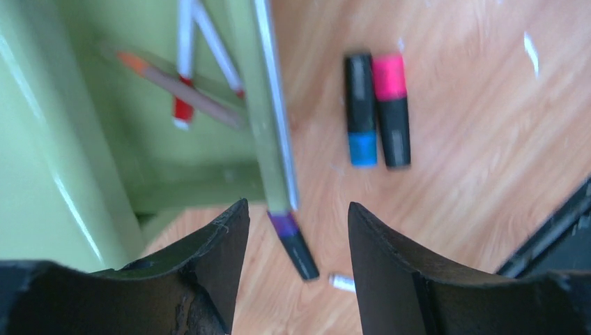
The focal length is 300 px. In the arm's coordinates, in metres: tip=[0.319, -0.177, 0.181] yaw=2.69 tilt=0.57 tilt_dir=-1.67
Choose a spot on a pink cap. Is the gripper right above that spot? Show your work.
Pink cap: pixel (388, 83)
Spot straight below the gripper: (334, 129)
Offset right in the image ≈ 0.047 m
Offset up in the image ≈ 0.048 m
Image right, in the arm's axes = (cos(yaw), sin(yaw)) = (cos(2.69), sin(2.69)) = (-0.900, 0.436)
Image up, in the arm's axes = (-sin(yaw), cos(yaw)) = (-0.436, -0.900)
Move = offset right · image right + offset up · image up = 0.047 · (-0.900, 0.436) + 0.048 · (-0.436, -0.900) = (-0.063, -0.023) m
Goal = tip + move = (0.319, -0.177) + (-0.063, -0.023) = (0.256, -0.200) m
Distance to move = √((-0.063)² + (-0.023)²) = 0.067 m
Lined up (within 0.02 m)? 0.067 ≥ 0.02, so no
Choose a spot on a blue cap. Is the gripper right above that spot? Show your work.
Blue cap: pixel (362, 139)
Spot straight below the gripper: (334, 129)
Offset right in the image ≈ 0.029 m
Offset up in the image ≈ -0.004 m
Image right, in the arm's axes = (cos(yaw), sin(yaw)) = (cos(2.69), sin(2.69)) = (-0.900, 0.436)
Image up, in the arm's axes = (-sin(yaw), cos(yaw)) = (-0.436, -0.900)
Move = offset right · image right + offset up · image up = 0.029 · (-0.900, 0.436) + (-0.004) · (-0.436, -0.900) = (-0.024, 0.016) m
Goal = tip + move = (0.319, -0.177) + (-0.024, 0.016) = (0.295, -0.161) m
Distance to move = √((-0.024)² + 0.016²) = 0.029 m
Lined up (within 0.02 m)? 0.029 ≥ 0.02, so no
